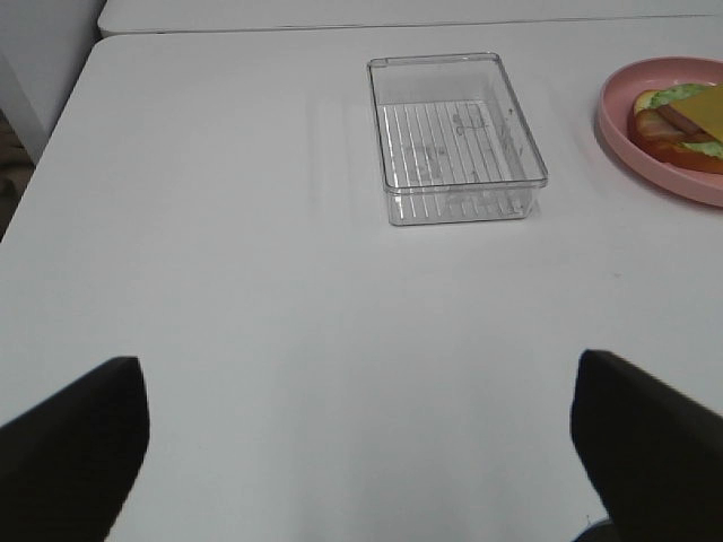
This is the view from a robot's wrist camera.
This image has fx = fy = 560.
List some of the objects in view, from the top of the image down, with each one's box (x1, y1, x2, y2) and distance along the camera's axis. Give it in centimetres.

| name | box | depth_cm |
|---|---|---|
| clear plastic basket | [367, 53, 547, 226] | 55.2 |
| pink plate | [598, 56, 723, 207] | 58.4 |
| sandwich | [628, 82, 723, 175] | 50.8 |

